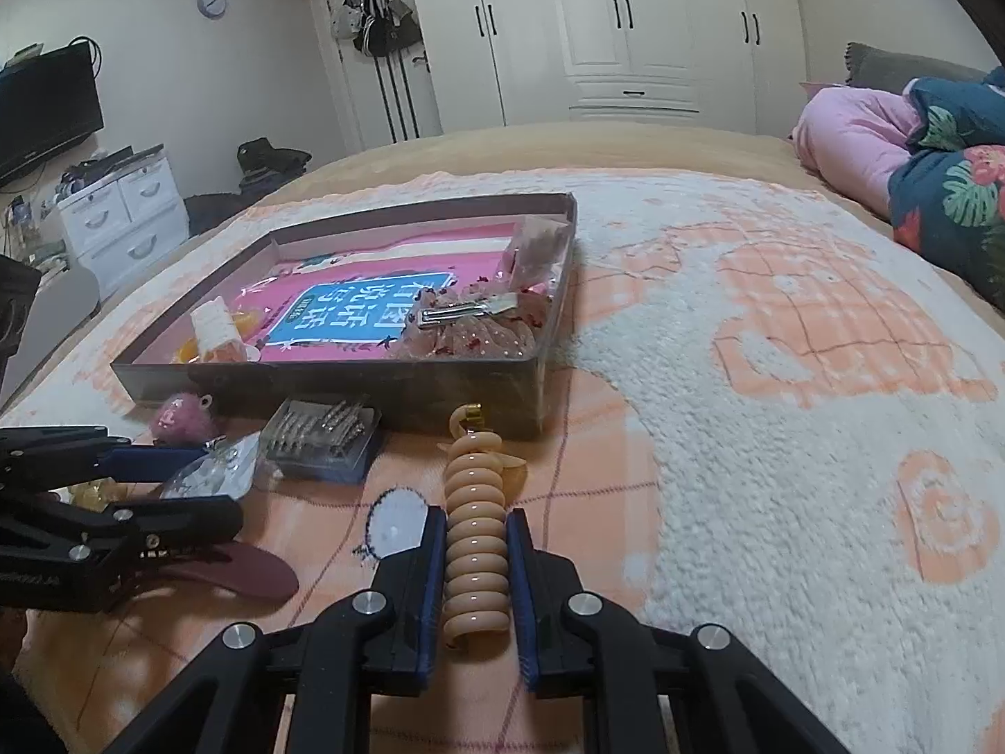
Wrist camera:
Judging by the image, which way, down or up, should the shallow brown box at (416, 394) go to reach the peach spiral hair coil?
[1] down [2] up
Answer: [1]
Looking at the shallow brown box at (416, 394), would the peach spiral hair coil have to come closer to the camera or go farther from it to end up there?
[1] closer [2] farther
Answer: [2]
